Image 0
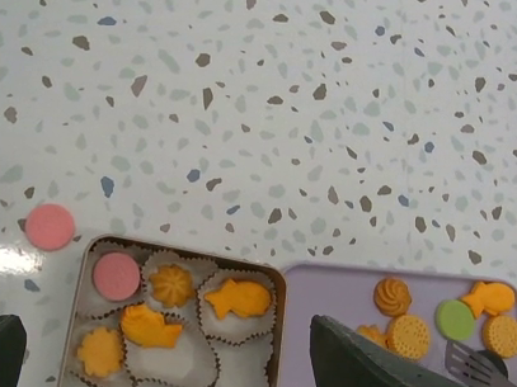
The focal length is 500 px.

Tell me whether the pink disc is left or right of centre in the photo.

left

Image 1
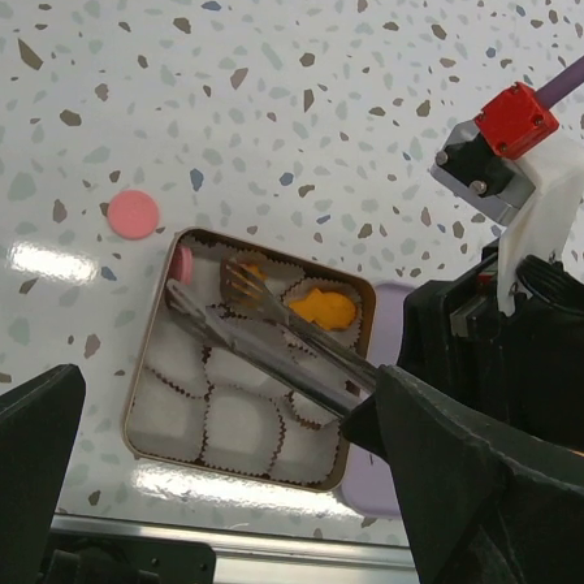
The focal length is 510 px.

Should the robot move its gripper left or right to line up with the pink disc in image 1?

left

